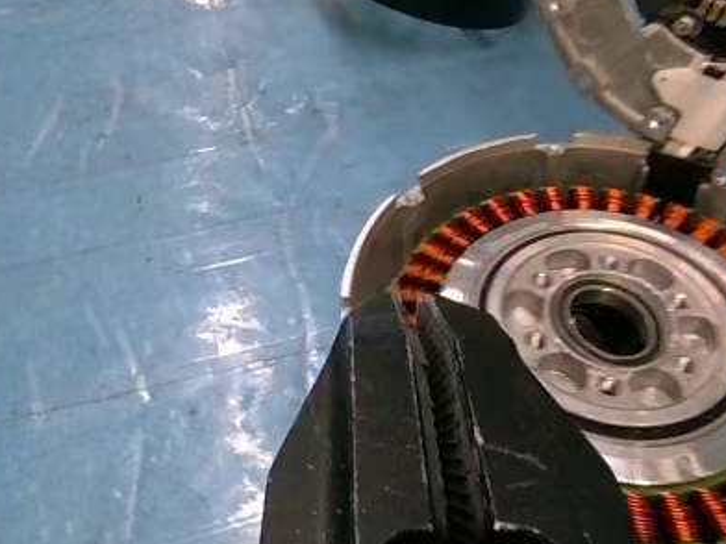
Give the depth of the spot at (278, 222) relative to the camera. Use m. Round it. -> That's 0.19 meters.
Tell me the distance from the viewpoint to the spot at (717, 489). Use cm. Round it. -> 12 centimeters.
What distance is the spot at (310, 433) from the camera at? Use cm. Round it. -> Approximately 7 centimeters.
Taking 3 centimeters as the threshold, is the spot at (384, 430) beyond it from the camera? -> Yes
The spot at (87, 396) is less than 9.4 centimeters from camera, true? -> No
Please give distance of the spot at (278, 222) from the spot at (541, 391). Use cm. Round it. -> Looks like 12 centimeters.
